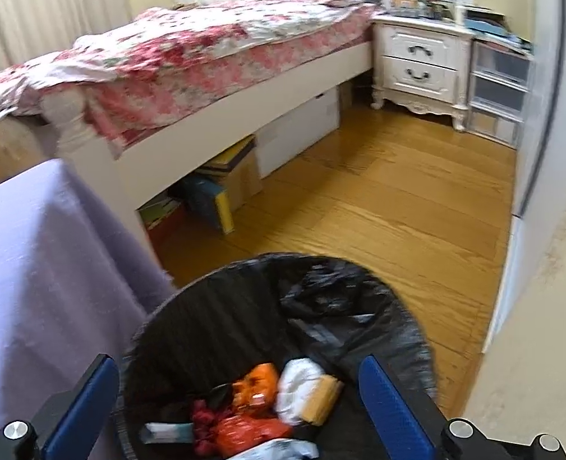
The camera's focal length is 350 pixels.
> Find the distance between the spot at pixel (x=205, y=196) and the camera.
42 in
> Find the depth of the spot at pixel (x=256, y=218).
46 in
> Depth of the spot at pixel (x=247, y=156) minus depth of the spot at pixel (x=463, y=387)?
19 in
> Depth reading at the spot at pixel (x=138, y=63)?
27 in
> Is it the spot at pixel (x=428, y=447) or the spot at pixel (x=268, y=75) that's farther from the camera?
the spot at pixel (x=268, y=75)
